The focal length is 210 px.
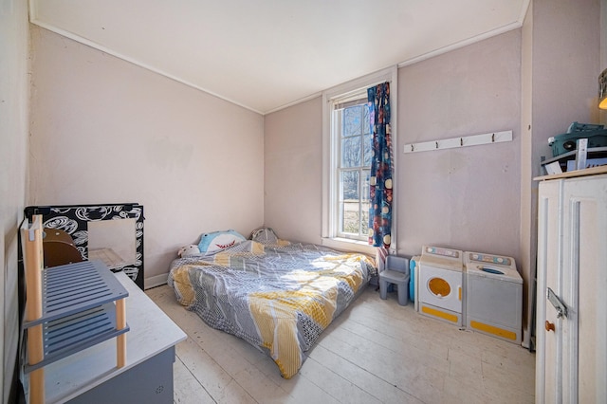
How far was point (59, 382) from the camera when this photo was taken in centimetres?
67

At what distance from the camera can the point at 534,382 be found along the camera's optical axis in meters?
1.41

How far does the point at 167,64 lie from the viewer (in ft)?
8.48

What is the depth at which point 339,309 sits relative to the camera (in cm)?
207

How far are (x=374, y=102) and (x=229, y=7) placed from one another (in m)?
1.85

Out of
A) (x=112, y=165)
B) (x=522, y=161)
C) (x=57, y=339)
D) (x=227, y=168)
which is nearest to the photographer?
(x=57, y=339)

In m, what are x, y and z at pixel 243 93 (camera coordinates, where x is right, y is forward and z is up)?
(-0.93, 3.31, 1.68)

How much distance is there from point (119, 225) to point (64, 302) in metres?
2.00

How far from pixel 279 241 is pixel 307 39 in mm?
2817

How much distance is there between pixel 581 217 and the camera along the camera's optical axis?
0.72 metres

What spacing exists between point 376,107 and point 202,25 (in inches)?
81.2

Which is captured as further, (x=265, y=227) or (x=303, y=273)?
(x=265, y=227)

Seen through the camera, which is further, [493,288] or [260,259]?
[260,259]

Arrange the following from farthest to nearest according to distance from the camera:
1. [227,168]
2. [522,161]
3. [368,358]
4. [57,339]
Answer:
[227,168] > [522,161] > [368,358] > [57,339]

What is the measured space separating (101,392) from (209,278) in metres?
1.50

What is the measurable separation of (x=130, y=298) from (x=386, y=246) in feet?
8.14

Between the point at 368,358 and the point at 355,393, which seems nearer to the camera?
the point at 355,393

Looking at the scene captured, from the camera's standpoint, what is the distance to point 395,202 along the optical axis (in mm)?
2689

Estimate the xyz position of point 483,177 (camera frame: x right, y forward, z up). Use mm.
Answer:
(1815, 2162, 244)

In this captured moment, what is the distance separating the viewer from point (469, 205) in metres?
2.24

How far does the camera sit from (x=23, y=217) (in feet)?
4.66

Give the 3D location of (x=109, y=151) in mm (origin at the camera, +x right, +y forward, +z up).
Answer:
(-2151, 2375, 563)

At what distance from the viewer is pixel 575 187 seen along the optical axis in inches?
29.6
